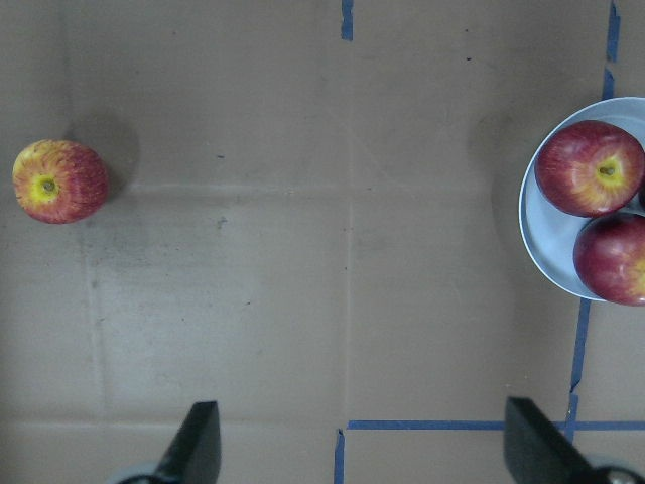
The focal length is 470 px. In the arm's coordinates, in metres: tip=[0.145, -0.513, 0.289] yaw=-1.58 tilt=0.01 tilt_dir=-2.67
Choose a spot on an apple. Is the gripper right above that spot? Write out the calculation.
Apple: pixel (58, 175)
Going straight down, the gripper lands at: (337, 268)
Gap right in the picture ~ -0.224 m
Gap up in the picture ~ 0.091 m
Picture right, in the arm's axes = (cos(yaw), sin(yaw)) = (cos(-1.58), sin(-1.58)) = (-0.009, -1.000)
Picture up, in the arm's axes = (-sin(yaw), cos(yaw)) = (1.000, -0.009)
Move = gap right * picture right + gap up * picture up = -0.224 * (-0.009, -1.000) + 0.091 * (1.000, -0.009) = (0.093, 0.223) m
Target = tip + move = (0.145, -0.513) + (0.093, 0.223) = (0.238, -0.290) m
Length of the move = sqrt(0.093**2 + 0.223**2) = 0.242 m
Lined up (within 0.02 m)? 0.242 >= 0.02, so no
